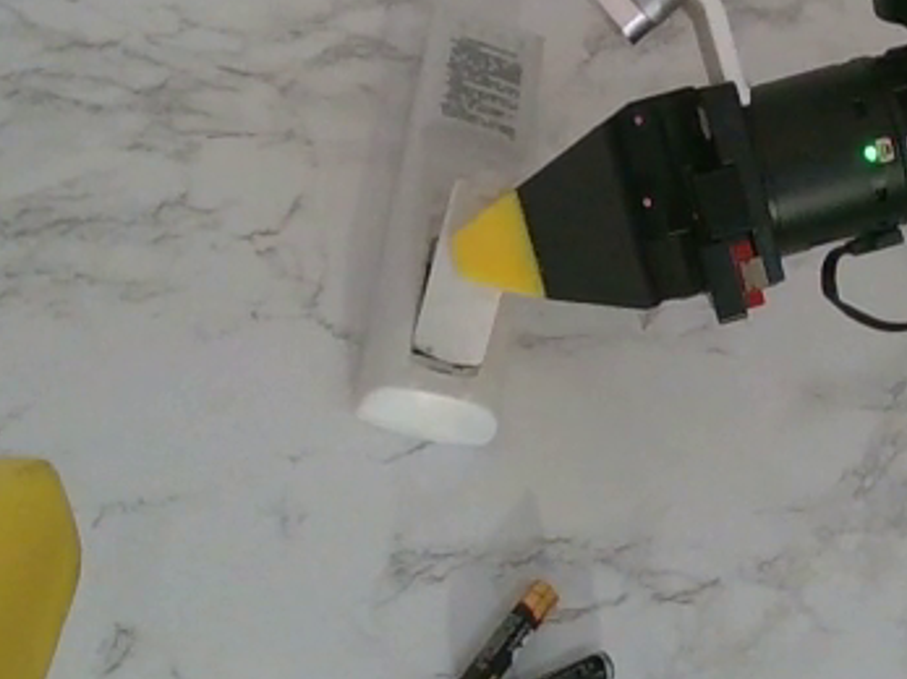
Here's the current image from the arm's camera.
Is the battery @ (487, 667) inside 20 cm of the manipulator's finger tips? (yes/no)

no

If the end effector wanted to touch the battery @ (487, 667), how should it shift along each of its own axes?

3.2 cm to the left / 20.9 cm down / 13.6 cm forward

